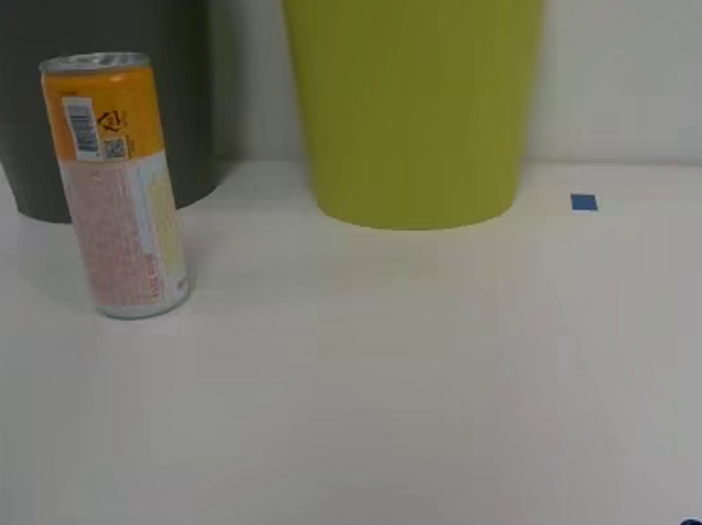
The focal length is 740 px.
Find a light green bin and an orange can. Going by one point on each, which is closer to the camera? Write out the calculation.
Light green bin: at (415, 12), depth ≈ 44.3 cm
Orange can: at (106, 124), depth ≈ 35.2 cm
Compare the depths: 35.2 < 44.3
Closer to the camera: orange can
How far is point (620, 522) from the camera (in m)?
0.269
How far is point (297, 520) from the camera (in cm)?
27.1
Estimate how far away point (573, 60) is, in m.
0.618
